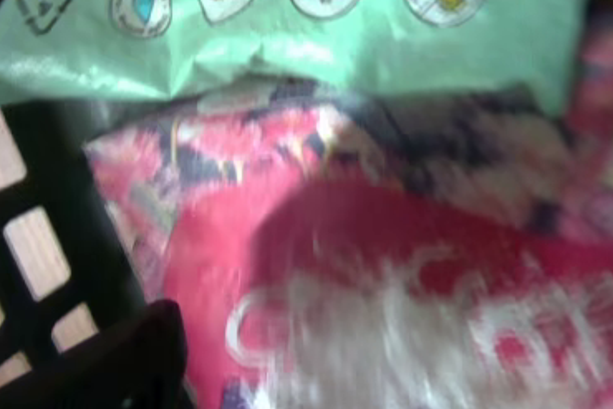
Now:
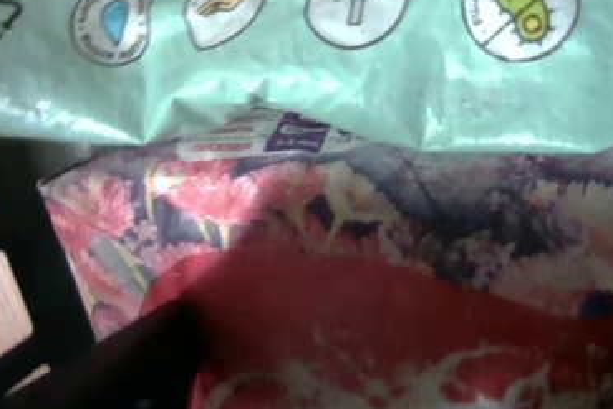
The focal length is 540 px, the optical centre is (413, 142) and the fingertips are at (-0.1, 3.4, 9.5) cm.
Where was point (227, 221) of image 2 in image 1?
[240, 158]
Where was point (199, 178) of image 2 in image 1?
[216, 125]
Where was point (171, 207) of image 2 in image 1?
[193, 152]
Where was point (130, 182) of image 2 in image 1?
[158, 135]
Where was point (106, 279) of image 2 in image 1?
[142, 217]
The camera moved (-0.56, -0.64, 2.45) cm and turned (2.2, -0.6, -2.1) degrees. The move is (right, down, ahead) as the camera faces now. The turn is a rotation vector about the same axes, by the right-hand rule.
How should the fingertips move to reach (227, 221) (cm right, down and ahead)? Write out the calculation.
Match in image 1: (240, 158)
Lens distortion: small
Corrected for the turn = (240, 158) rotated by (-2.2, 0.6, 2.1) degrees = (245, 172)
Parallax in y = 172 - 221 = -49 px
Pixels from centre = 172 - 142 = 30 px
Depth = (focal length * move down - pixels from centre * move ahead) / parallax = (540 * (-0.64) - 30 * 2.45) / (-49) = (-345.6 - 73.5) / (-49) = -419.1 / (-49) = 8.6 cm
Right of the camera = (x - centre x) * depth / focal length = (227 - 413) * 8.6 / 540 = -3.0 cm
Down from the camera = (y - centre y) * depth / focal length = (221 - 142) * 8.6 / 540 = 1.3 cm
Offset = (right, down, depth) - fingertips = (-3.0, 1.3, 8.6) - (-0.1, 3.4, 9.5) = (-2.9, -2.1, -0.9) cm
Would the fingertips close on that exact spot? no
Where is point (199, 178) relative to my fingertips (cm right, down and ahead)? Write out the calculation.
Match in image 1: (216, 125)
Lens distortion: small
Corrected for the turn = (216, 125) rotated by (-2.2, 0.6, 2.1) degrees = (223, 139)
Parallax in y = 139 - 178 = -39 px
Pixels from centre = 139 - 142 = -3 px
Depth = (focal length * move down - pixels from centre * move ahead) / parallax = (540 * (-0.64) - (-3) * 2.45) / (-39) = (-345.6 - (-7.35)) / (-39) = -338.25 / (-39) = 8.7 cm
Right of the camera = (x - centre x) * depth / focal length = (199 - 413) * 8.7 / 540 = -3.4 cm
Down from the camera = (y - centre y) * depth / focal length = (178 - 142) * 8.7 / 540 = 0.6 cm
Offset = (right, down, depth) - fingertips = (-3.4, 0.6, 8.7) - (-0.1, 3.4, 9.5) = (-3.3, -2.8, -0.8) cm
Would the fingertips close on that exact spot? no
